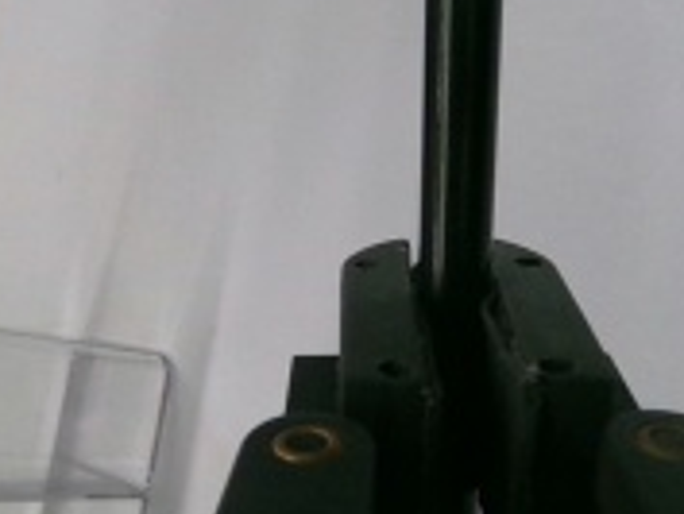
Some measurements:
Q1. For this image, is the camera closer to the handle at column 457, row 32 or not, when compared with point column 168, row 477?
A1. yep

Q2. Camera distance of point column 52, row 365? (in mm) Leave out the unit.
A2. 230

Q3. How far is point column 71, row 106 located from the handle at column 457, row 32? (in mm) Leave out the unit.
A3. 292

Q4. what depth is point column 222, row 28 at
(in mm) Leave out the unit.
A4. 281

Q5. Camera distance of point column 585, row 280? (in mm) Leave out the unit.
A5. 178

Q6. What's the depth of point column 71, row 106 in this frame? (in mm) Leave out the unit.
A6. 336

